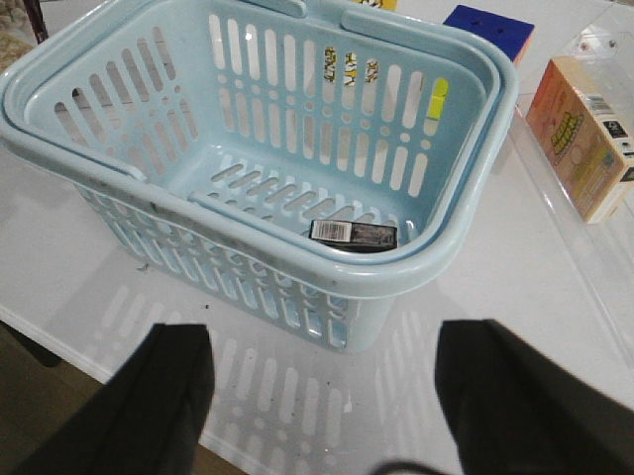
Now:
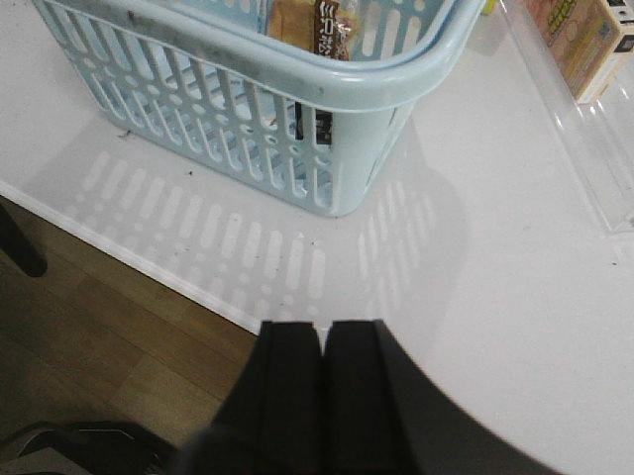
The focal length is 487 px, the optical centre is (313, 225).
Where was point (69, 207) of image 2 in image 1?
[88, 346]
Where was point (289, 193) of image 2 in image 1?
[304, 332]
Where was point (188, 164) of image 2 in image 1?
[205, 297]
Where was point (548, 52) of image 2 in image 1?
[554, 171]
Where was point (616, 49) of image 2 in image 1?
[622, 179]
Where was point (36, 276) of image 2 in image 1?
[50, 366]
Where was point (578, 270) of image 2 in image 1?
hidden
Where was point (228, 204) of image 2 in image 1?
[243, 339]
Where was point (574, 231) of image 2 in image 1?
[595, 364]
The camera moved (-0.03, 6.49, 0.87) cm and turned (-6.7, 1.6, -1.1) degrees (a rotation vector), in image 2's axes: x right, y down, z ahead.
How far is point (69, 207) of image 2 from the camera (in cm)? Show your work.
In image 1: (88, 346)
Lens distortion: small
With the camera's turn undone = (88, 346) rotated by (6.7, -1.6, 1.1) degrees = (75, 284)
Disparity in y = 284 - 207 = 77 px
Pixels from centre = 284 - 225 = 59 px
Depth = (focal length * move down - pixels from centre * move ahead) / disparity = (487 * 6.49 - 59 * 0.87) / 77 = (3160.63 - 51.33) / 77 = 3109.3 / 77 = 40.4 cm
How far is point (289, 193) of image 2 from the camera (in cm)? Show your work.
In image 1: (304, 332)
Lens distortion: small
With the camera's turn undone = (304, 332) rotated by (6.7, -1.6, 1.1) degrees = (289, 273)
Disparity in y = 273 - 193 = 80 px
Pixels from centre = 273 - 225 = 48 px
Depth = (focal length * move down - pixels from centre * move ahead) / disparity = (487 * 6.49 - 48 * 0.87) / 80 = (3160.63 - 41.76) / 80 = 3118.87 / 80 = 39.0 cm
